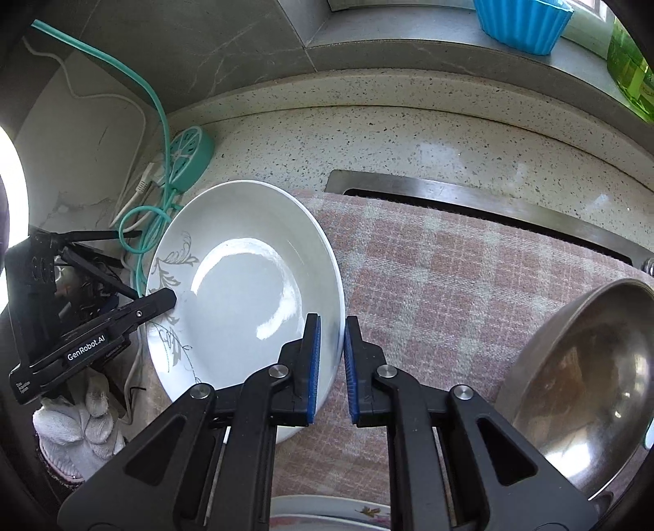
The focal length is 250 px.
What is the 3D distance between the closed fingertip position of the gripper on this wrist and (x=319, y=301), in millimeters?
19

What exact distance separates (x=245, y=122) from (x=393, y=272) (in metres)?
0.308

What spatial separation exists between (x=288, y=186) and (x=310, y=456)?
0.846 ft

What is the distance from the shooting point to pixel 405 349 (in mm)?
154

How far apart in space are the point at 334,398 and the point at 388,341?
5.6 centimetres

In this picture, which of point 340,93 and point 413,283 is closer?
point 413,283

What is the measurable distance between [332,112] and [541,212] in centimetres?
25.2

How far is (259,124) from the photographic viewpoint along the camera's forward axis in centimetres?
30.7

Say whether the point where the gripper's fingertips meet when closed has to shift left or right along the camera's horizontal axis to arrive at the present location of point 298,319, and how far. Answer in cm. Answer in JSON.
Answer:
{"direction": "left", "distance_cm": 1.9}

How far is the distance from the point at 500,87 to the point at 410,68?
3.62 inches

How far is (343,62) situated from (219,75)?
17.6 centimetres

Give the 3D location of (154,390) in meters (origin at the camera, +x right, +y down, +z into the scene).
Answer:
(-0.215, 0.164, 0.226)

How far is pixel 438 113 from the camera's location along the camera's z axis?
22.0 centimetres

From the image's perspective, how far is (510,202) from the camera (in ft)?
0.574

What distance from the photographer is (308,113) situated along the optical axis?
0.279 metres

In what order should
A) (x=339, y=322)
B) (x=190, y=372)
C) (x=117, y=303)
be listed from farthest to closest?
(x=117, y=303) > (x=190, y=372) > (x=339, y=322)

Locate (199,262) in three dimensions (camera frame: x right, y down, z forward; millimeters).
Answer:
(-108, 4, 193)

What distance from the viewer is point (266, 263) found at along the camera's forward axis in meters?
0.168

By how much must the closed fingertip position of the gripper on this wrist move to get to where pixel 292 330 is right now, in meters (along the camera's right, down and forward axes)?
(-0.023, 0.008, 0.020)

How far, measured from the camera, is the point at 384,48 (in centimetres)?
17.5

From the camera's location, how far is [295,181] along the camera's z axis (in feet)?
0.846

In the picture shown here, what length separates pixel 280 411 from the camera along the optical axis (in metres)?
0.064

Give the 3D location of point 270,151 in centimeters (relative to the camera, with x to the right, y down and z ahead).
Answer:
(-7.1, -13.1, 28.4)

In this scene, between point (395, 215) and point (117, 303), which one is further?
point (117, 303)

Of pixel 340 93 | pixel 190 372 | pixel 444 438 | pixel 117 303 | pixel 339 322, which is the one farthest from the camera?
pixel 117 303

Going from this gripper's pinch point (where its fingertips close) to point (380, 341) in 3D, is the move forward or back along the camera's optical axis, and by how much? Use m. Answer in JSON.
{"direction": "forward", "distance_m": 0.032}

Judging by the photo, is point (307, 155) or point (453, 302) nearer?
point (453, 302)
